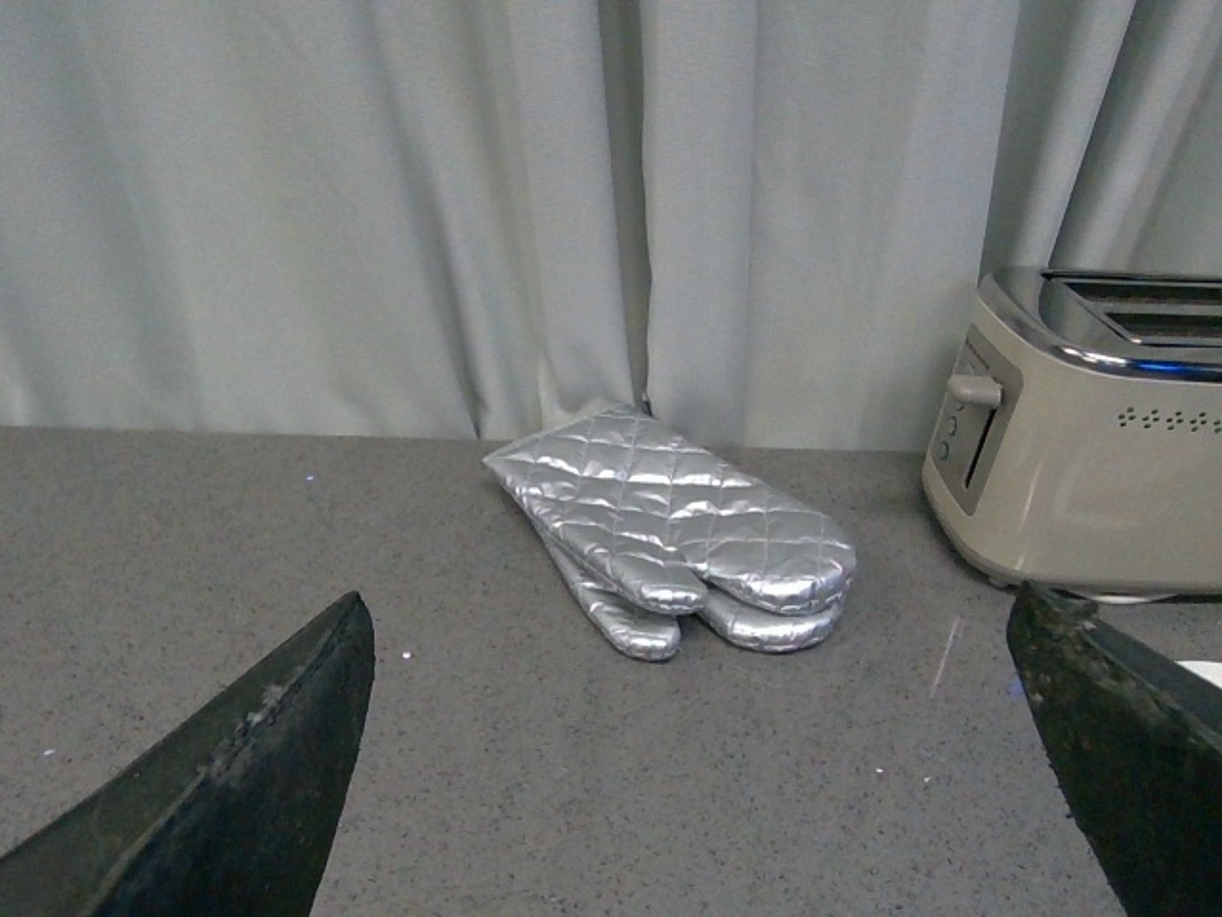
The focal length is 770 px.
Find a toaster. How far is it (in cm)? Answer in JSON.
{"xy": [1072, 472], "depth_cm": 46.5}
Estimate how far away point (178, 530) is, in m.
0.56
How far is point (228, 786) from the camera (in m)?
0.07
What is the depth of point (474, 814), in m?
0.38
